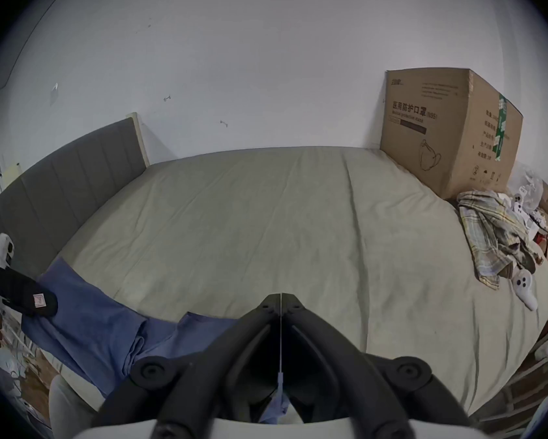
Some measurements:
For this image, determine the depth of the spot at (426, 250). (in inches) 12.5 in.
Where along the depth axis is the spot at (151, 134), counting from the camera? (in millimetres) 940 mm.
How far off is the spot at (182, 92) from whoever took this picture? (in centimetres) 80.8 cm.
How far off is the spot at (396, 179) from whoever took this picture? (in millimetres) 602 mm.
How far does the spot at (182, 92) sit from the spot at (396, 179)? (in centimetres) 116.0 cm.
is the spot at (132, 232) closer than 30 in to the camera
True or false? True.
